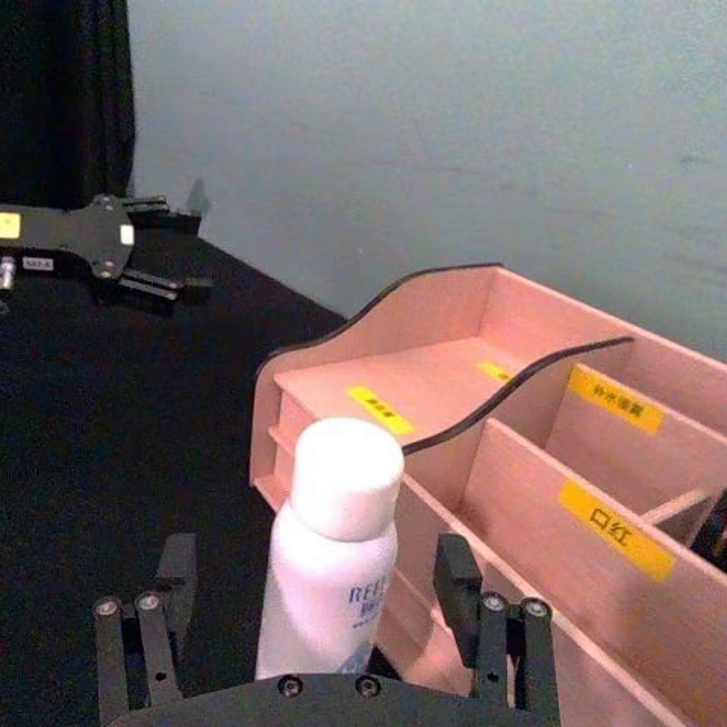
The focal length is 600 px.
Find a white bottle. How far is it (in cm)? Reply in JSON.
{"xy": [333, 530], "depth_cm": 18.6}
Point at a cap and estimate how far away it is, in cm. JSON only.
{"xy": [347, 468], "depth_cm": 18.1}
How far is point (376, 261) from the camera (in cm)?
61.0
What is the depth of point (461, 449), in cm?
29.4
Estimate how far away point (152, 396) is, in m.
0.478
